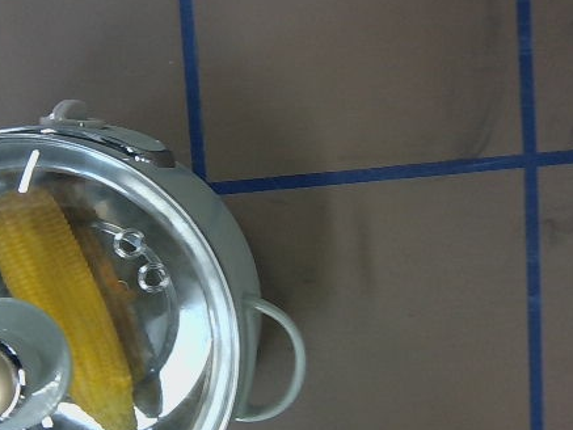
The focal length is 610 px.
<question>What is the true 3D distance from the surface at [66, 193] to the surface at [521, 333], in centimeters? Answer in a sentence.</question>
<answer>The 3D distance between the surface at [66, 193] and the surface at [521, 333] comes to 34.7 cm.</answer>
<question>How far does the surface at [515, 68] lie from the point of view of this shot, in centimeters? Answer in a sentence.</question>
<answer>From where the picture was taken, the surface at [515, 68] is about 45.2 cm away.</answer>
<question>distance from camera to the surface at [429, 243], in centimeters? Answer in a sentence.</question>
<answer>Looking through the camera, the surface at [429, 243] is about 46.2 cm away.</answer>
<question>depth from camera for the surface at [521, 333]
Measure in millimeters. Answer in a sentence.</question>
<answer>From where the picture was taken, the surface at [521, 333] is about 465 mm away.</answer>
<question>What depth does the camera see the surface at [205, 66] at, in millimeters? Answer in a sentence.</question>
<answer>Along the camera's viewing axis, the surface at [205, 66] is 455 mm out.</answer>
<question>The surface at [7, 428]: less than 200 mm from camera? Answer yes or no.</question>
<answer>No.</answer>
